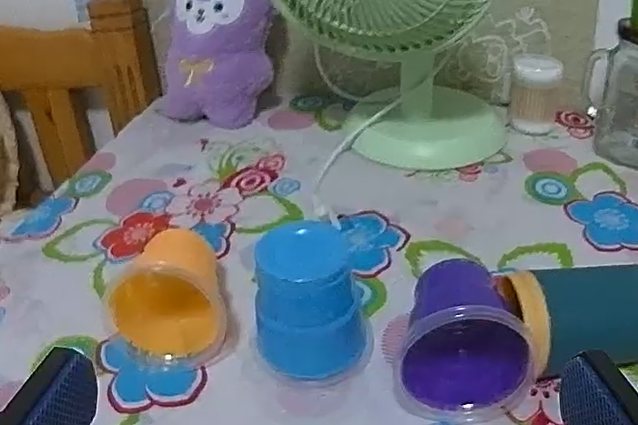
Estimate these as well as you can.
vertically in the picture, does the small swab container at x=537, y=93 go down or up to reach the blue cup at x=309, y=302?
Down.
Left or right: which way does the teal cup at x=601, y=316 travel to reach the orange cup at x=170, y=302 in this shot?
Left.
Pretend the robot grabs the purple cup at x=464, y=337 and brings it to the blue cup at x=309, y=302. Does the gripper carry it left or right in the frame?
Left.
